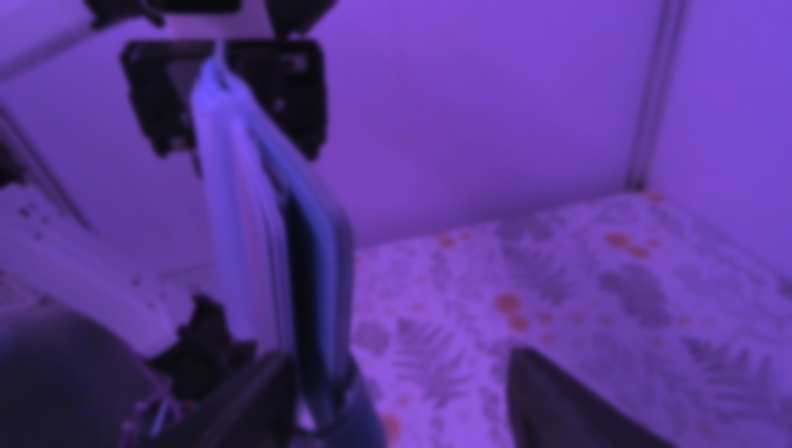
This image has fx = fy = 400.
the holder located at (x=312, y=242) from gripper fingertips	3.8 centimeters
